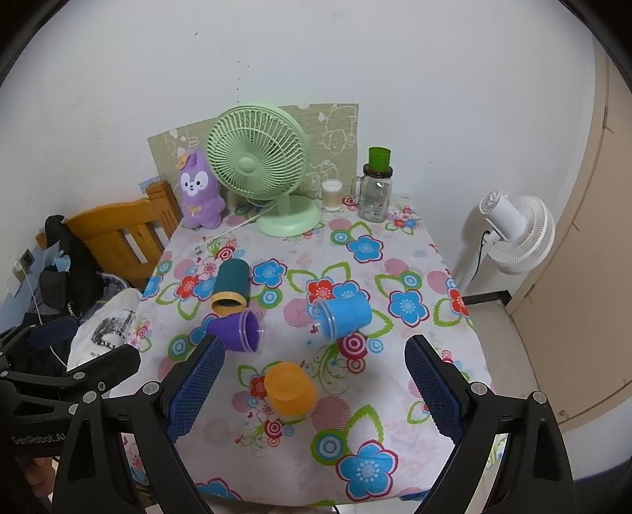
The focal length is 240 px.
- is the blue cup at pixel (339, 318) more than 0.05 metres across
- Yes.
- compared to the orange cup at pixel (290, 390), is the purple plush toy closer to or farther from the camera?
- Farther.
- Across the image, toward the blue cup at pixel (339, 318), which way does the purple plush toy need to go? Left or right?
- Right.
- Picture-wise, does getting the purple cup at pixel (242, 331) to the green fan require moving it down or up?
- Up.
- Taking the orange cup at pixel (290, 390) as the starting point, is the green fan up or down in the frame?
- Up.
